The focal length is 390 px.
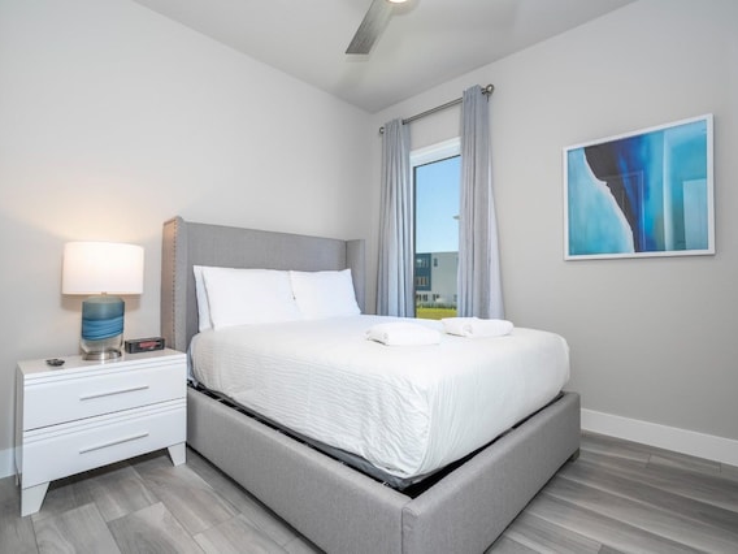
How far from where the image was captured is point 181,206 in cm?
283

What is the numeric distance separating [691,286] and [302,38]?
310cm

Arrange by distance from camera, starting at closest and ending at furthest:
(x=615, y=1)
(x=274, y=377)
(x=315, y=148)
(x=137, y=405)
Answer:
(x=274, y=377)
(x=137, y=405)
(x=615, y=1)
(x=315, y=148)

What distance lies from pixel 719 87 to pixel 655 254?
3.25 feet

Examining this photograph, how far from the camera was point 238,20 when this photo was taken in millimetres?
2757

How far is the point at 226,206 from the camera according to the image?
307 centimetres

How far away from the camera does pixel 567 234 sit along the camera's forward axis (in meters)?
2.76

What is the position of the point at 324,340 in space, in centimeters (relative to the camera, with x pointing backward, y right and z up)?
(-185, -21, -30)

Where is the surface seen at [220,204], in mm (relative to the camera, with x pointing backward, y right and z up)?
(-3033, -1133, 551)

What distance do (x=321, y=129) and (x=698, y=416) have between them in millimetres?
3589

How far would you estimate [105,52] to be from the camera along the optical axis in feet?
8.12

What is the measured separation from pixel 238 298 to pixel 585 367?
2.41 m

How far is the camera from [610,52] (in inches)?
102

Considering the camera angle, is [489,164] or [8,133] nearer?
[8,133]

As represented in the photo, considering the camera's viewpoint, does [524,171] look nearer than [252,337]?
No

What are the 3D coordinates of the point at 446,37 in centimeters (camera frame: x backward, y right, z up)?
(-286, 57, 175)

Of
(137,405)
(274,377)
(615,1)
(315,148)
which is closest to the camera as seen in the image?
(274,377)

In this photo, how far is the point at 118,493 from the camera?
1877 millimetres

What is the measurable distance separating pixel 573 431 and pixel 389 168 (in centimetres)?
278

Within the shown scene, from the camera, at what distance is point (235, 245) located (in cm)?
297

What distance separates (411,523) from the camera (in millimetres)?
1117

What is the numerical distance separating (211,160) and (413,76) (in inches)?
72.9
